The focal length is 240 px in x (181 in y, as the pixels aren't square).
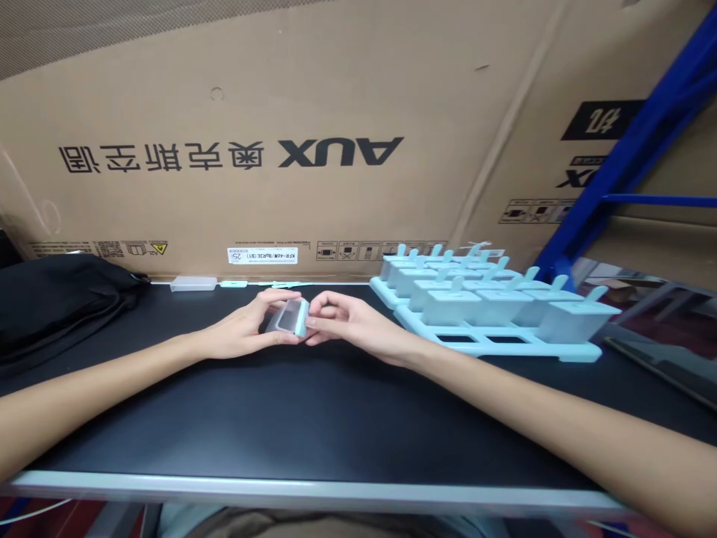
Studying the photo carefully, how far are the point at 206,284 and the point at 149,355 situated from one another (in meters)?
0.261

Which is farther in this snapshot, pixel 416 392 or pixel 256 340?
pixel 416 392

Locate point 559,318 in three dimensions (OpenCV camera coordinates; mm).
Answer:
(224, 80, 392)

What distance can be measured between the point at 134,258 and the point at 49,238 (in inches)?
7.15

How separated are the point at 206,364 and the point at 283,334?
0.104 meters

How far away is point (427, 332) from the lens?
14.89 inches

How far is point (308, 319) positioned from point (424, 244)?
347 mm

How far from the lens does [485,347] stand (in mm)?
370

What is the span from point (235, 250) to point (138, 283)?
0.672ft

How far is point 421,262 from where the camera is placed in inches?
17.63

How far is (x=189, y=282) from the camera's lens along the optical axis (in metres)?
0.409

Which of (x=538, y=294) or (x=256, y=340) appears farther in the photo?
(x=538, y=294)

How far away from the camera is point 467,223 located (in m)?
0.547

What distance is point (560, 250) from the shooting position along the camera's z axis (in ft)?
2.042

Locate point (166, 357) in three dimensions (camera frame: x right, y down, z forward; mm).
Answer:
(-194, 126, 197)

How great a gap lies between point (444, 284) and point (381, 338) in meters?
0.182

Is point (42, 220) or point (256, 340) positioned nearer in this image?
point (256, 340)

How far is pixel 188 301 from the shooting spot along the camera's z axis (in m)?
0.388

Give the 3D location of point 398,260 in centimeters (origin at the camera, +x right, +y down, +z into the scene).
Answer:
(6.6, -2.1, 48.8)

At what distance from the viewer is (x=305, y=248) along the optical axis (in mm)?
473

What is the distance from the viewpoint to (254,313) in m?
0.253
